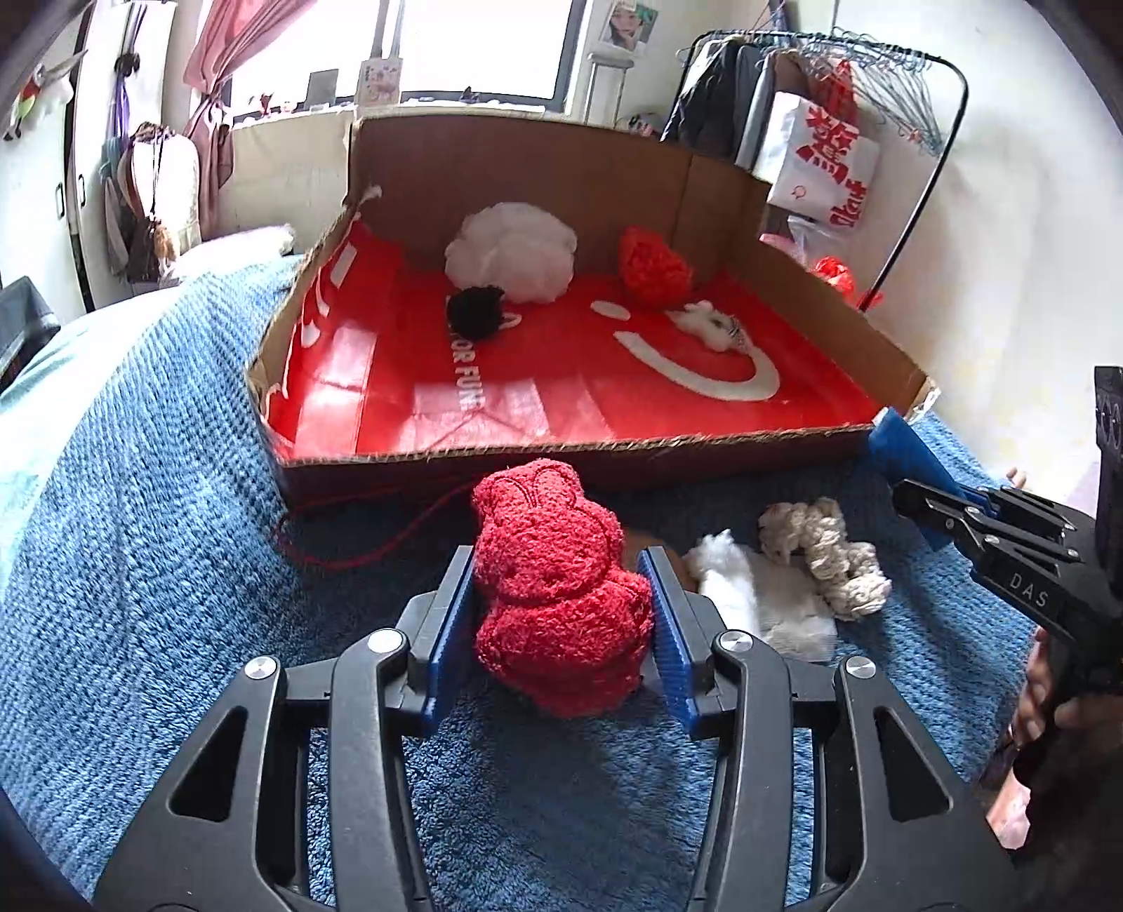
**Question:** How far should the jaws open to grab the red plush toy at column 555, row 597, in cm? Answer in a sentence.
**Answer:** The real width of the red plush toy at column 555, row 597 is roughly 4.2cm.

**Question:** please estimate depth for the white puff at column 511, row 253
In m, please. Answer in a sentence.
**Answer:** The white puff at column 511, row 253 appears at a camera distance of 0.272m.

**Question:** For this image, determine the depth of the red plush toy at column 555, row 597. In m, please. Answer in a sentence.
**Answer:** The camera is separated from the red plush toy at column 555, row 597 by 0.093m.

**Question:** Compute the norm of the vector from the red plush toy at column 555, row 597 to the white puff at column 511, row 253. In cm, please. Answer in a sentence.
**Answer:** The direct distance between the red plush toy at column 555, row 597 and the white puff at column 511, row 253 works out to 24.5cm.

